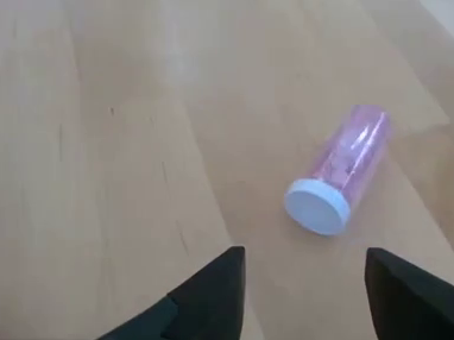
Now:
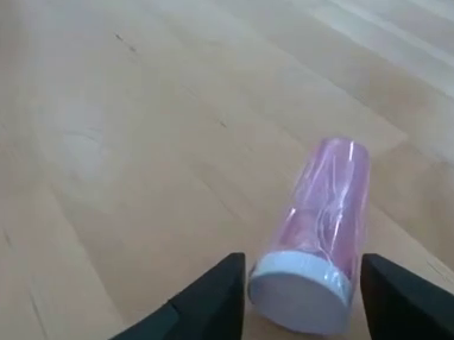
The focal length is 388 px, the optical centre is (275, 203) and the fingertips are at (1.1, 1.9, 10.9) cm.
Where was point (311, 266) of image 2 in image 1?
[328, 193]
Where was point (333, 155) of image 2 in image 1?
[364, 118]
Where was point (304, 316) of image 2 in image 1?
[317, 222]
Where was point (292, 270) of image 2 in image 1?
[315, 192]
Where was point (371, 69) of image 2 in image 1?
[449, 61]
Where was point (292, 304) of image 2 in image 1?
[311, 213]
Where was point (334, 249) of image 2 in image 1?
[347, 184]
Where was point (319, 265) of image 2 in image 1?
[333, 193]
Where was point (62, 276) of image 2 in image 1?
[180, 153]
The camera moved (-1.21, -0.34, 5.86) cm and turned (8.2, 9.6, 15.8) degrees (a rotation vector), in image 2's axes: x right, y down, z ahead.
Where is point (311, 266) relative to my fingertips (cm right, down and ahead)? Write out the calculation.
In image 1: (328, 193)
Lens distortion: small
With the camera's turn undone = (328, 193) rotated by (-8.2, -9.6, -15.8) degrees = (266, 243)
Disparity in x = 266 − 311 = -45 px
Pixels from centre = 266 − 275 = -9 px
Depth = (focal length × move right − pixels from centre × move ahead) / disparity = (388 × (-1.21) − (-9) × 5.86) / (-45) = (-469.48 − (-52.74)) / (-45) = -416.74 / (-45) = 9.3 cm
Right of the camera = (x − centre x) × depth / focal length = (311 − 275) × 9.3 / 388 = 0.9 cm
Down from the camera = (y − centre y) × depth / focal length = (266 − 203) × 9.3 / 388 = 1.5 cm
Offset = (right, down, depth) − fingertips = (0.9, 1.5, 9.3) − (1.1, 1.9, 10.9) = (-0.2, -0.4, -1.6) cm
Between the fingers? yes
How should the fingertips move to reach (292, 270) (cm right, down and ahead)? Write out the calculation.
In image 1: (315, 192)
Lens distortion: small
With the camera's turn undone = (315, 192) rotated by (-8.2, -9.6, -15.8) degrees = (254, 246)
Disparity in x = 254 − 292 = -38 px
Pixels from centre = 254 − 275 = -21 px
Depth = (focal length × move right − pixels from centre × move ahead) / disparity = (388 × (-1.21) − (-21) × 5.86) / (-38) = (-469.48 − (-123.06)) / (-38) = -346.42 / (-38) = 9.1 cm
Right of the camera = (x − centre x) × depth / focal length = (292 − 275) × 9.1 / 388 = 0.4 cm
Down from the camera = (y − centre y) × depth / focal length = (270 − 203) × 9.1 / 388 = 1.6 cm
Offset = (right, down, depth) − fingertips = (0.4, 1.6, 9.1) − (1.1, 1.9, 10.9) = (-0.7, -0.3, -1.8) cm
Between the fingers? yes
